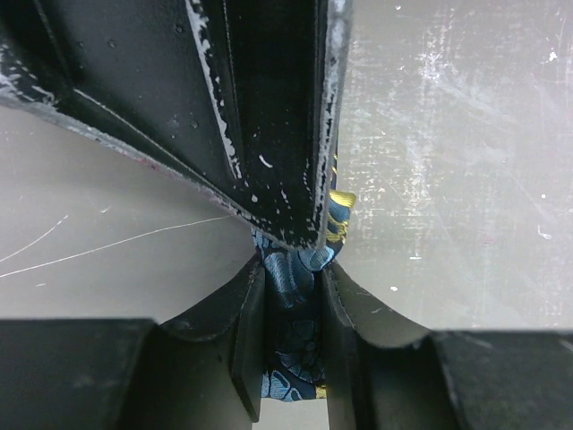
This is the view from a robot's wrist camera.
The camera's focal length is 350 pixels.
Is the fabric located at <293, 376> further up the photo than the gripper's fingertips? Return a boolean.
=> False
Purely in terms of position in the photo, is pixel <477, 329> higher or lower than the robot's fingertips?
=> Lower
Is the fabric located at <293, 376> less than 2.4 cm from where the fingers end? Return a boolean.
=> False
